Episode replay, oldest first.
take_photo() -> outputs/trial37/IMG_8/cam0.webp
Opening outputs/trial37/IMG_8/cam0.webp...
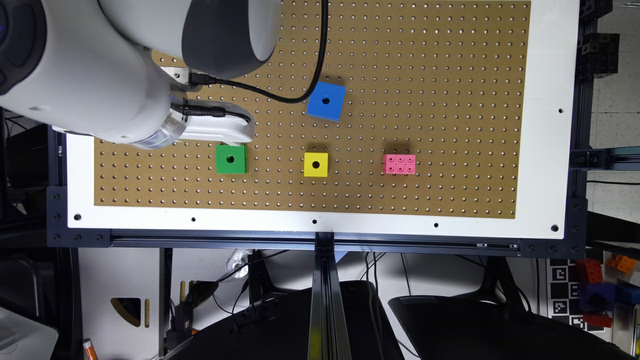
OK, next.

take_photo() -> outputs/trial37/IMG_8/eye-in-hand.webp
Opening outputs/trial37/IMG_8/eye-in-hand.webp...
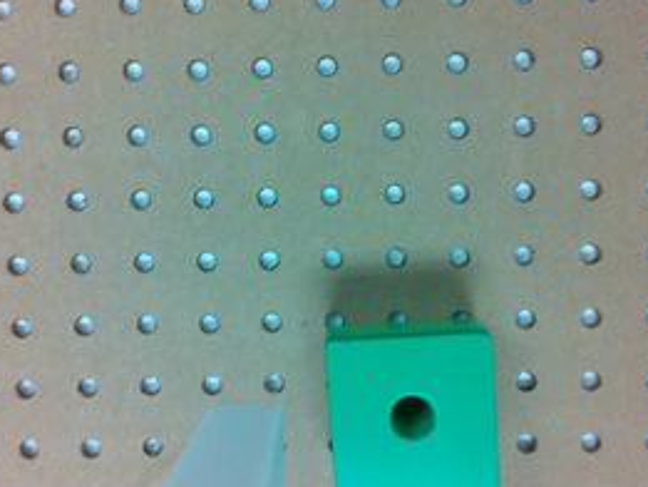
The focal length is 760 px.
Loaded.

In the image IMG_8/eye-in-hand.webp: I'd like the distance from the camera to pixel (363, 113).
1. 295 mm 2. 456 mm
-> 1
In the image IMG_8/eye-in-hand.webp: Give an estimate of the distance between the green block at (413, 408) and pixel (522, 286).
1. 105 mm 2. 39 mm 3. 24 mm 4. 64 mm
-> 4
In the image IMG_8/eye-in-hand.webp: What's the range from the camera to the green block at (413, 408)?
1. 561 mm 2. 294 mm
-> 2
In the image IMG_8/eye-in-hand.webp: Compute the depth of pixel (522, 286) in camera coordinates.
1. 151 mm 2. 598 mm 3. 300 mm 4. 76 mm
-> 3
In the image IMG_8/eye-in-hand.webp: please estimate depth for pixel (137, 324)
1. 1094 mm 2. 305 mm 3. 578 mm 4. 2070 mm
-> 2
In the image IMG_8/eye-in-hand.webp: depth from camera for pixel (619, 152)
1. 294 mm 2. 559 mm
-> 1
